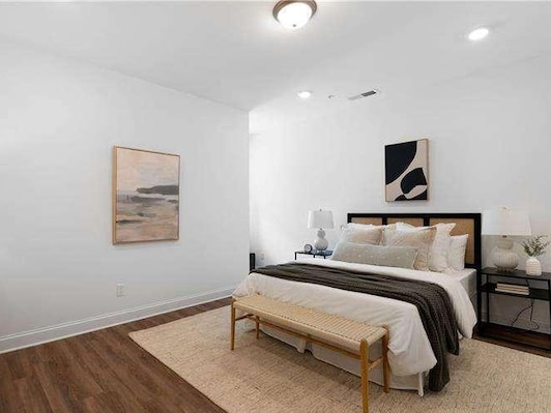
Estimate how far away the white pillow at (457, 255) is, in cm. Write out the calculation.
Edges: (459, 235), (454, 271)
Actual span ~ 39.0 cm
Span in the image = sqrt((459 - 454)**2 + (271 - 235)**2) = 36 px
Focal length ~ 300 px
Depth = focal length * actual span / span in the image = 300 * 39.0 / 36 = 325.0 cm
